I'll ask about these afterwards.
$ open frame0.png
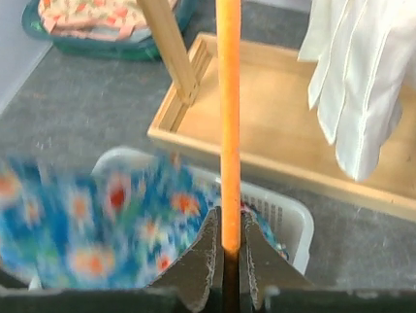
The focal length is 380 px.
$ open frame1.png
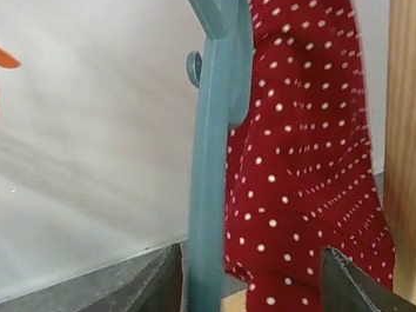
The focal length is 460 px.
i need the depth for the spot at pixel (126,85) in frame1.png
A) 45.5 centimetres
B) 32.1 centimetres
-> A
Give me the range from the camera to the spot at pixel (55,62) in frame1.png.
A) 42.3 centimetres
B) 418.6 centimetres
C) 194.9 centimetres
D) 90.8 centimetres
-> A
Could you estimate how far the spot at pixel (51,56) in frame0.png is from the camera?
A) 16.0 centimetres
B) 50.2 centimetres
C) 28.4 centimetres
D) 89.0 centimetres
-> D
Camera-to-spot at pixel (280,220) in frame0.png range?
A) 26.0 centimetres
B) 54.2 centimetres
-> B
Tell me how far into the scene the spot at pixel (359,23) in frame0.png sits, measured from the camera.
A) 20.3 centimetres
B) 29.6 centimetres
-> B
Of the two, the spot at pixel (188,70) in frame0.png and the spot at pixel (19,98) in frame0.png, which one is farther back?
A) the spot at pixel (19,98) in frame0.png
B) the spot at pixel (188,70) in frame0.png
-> A
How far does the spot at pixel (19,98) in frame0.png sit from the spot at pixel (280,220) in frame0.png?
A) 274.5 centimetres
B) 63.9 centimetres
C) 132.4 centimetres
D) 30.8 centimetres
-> B
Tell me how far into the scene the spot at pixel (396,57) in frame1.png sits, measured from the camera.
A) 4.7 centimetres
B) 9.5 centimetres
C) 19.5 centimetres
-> C
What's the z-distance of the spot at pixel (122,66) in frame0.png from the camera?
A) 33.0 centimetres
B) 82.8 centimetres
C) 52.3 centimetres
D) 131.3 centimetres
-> B
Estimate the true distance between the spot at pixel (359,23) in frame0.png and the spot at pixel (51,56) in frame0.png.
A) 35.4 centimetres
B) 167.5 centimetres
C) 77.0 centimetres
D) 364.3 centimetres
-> C
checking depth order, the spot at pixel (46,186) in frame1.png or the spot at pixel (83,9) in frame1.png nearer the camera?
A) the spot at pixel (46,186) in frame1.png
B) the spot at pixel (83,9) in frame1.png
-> B
